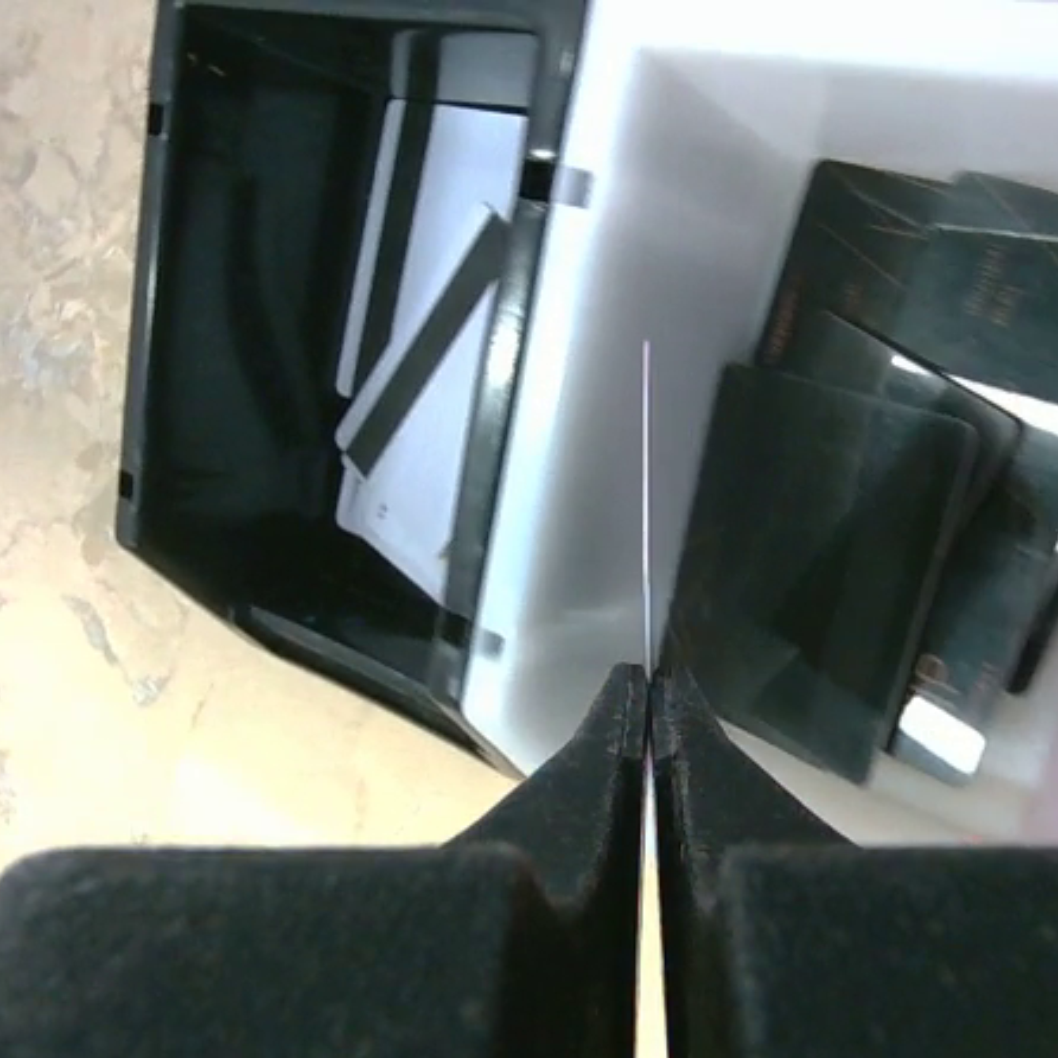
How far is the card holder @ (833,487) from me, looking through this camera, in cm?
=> It's roughly 21.0 cm from the lens.
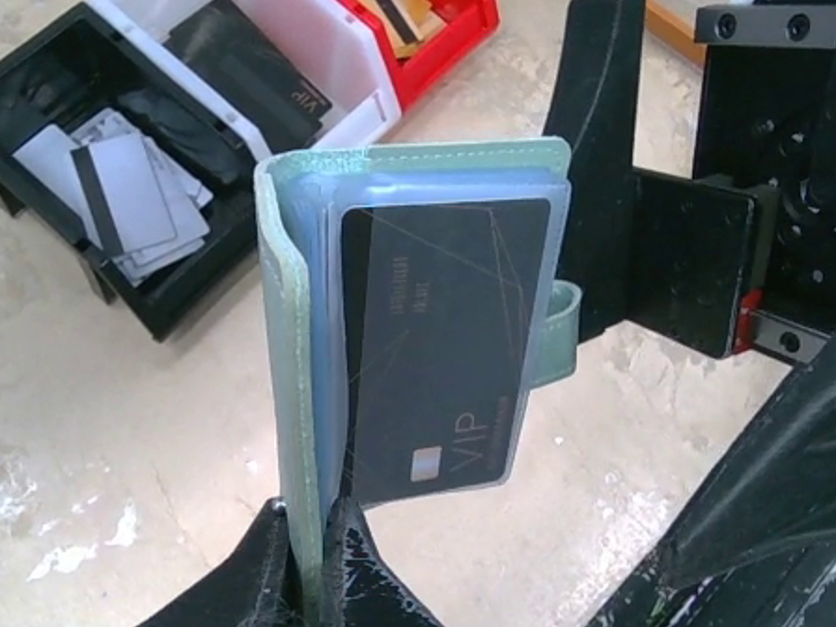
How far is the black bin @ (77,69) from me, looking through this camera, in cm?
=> It's roughly 48.6 cm from the lens.
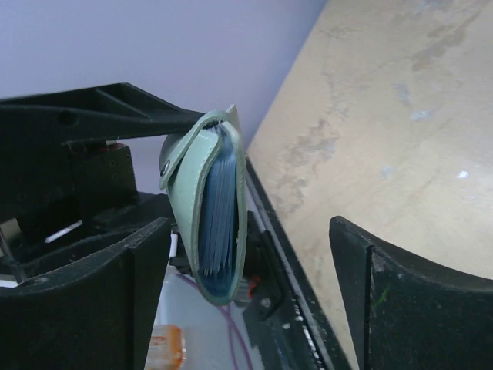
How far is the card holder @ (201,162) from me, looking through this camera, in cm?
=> It's roughly 14.5 cm from the lens.
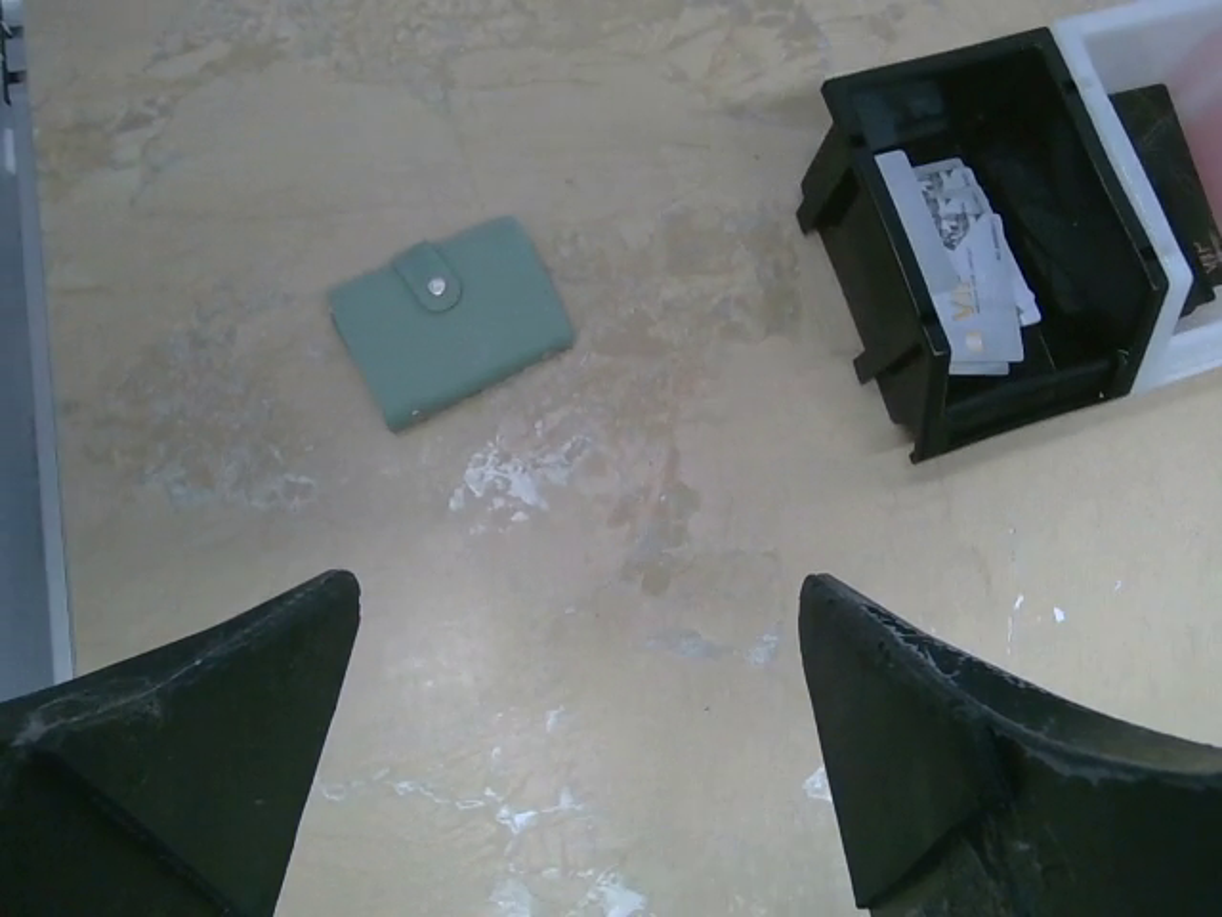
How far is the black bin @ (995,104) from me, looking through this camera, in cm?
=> It's roughly 38.8 cm from the lens.
